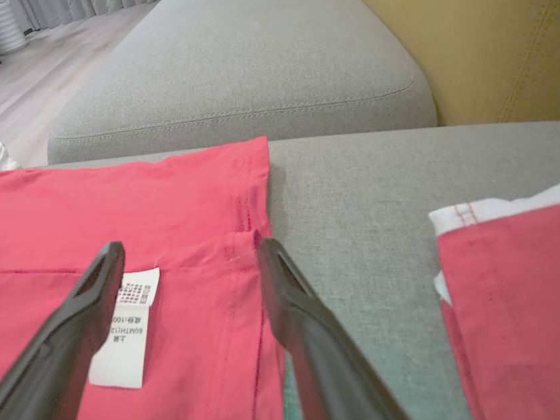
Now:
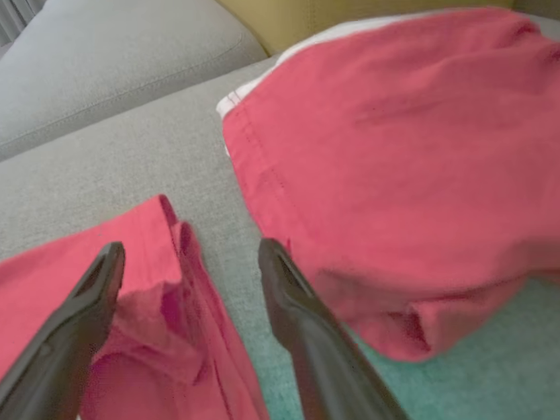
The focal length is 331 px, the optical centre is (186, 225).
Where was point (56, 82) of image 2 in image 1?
[189, 78]
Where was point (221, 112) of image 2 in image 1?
[438, 224]
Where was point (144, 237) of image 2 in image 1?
hidden
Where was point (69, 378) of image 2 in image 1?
on the gripper
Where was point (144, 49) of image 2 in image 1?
[294, 65]
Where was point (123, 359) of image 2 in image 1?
out of view
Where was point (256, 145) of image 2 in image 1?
[504, 312]
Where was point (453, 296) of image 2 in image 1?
out of view
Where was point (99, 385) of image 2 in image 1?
out of view
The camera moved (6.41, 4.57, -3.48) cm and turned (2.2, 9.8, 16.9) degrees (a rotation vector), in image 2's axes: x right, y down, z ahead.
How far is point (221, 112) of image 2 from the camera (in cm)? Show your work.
Same point in image 1: (438, 224)
Lens distortion: small
Without the rotation = (438, 224) rotated by (-2.2, -9.8, -16.9) degrees = (350, 178)
Shift in x = 350 − 221 = 129 px
Pixels from centre = 350 − 186 = 164 px
Depth = (focal length × move right − pixels from centre × move ahead) ÷ shift = (331 × 6.41 − 164 × (-3.48)) ÷ 129 = (2121.71 − (-570.72)) ÷ 129 = 2692.43 ÷ 129 = 20.9 cm
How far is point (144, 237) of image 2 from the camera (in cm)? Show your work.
Same point in image 1: hidden, so can't triangulate
Estimated depth ≈ 14.6 cm
